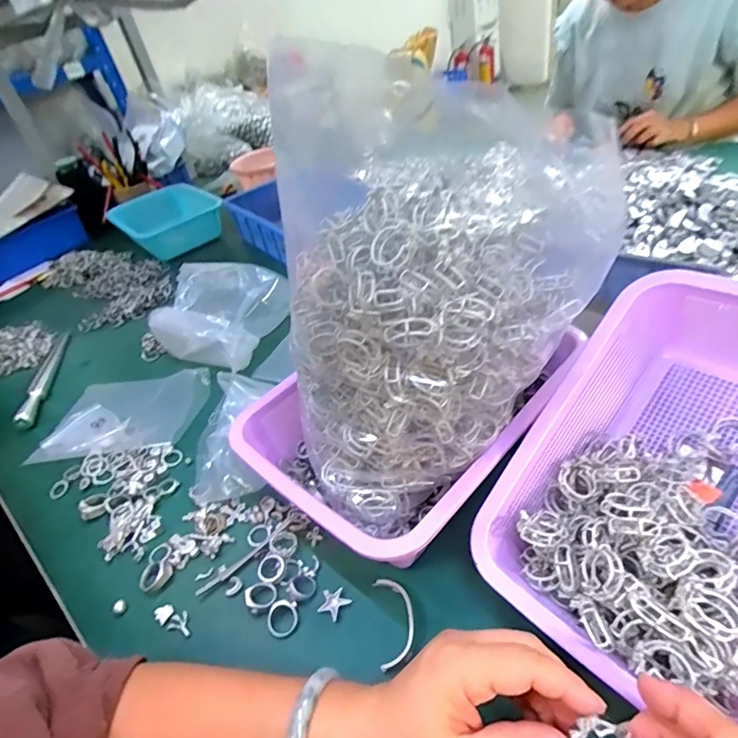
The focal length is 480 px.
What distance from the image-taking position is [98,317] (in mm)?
778

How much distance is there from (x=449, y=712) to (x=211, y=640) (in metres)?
0.217

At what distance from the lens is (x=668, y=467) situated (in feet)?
1.129

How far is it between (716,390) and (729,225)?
39.0cm

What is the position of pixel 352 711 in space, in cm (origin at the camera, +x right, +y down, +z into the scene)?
(-0.9, 18.5, 26.0)

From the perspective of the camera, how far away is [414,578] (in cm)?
38.2

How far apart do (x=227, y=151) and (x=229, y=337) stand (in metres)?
0.987

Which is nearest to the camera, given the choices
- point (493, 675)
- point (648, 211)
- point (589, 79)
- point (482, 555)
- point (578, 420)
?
point (493, 675)

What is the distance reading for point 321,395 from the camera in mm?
369

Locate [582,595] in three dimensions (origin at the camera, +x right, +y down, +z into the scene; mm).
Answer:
(132, 140, 298)

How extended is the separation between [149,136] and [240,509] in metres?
1.074

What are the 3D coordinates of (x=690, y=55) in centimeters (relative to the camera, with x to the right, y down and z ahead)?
(59.5, -58.2, 89.4)

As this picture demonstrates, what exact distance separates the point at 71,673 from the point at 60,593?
0.182 meters

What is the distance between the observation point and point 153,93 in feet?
4.082

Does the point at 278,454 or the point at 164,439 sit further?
the point at 164,439

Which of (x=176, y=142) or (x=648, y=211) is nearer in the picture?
(x=648, y=211)

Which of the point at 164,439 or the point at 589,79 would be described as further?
the point at 589,79

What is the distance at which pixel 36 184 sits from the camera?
97.9 cm

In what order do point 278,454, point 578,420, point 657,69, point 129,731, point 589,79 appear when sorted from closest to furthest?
point 129,731 → point 578,420 → point 278,454 → point 657,69 → point 589,79

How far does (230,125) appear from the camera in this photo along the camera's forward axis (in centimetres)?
142.8

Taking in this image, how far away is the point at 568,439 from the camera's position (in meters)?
0.369

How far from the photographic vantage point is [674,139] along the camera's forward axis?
943 mm

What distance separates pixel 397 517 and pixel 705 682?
0.670ft
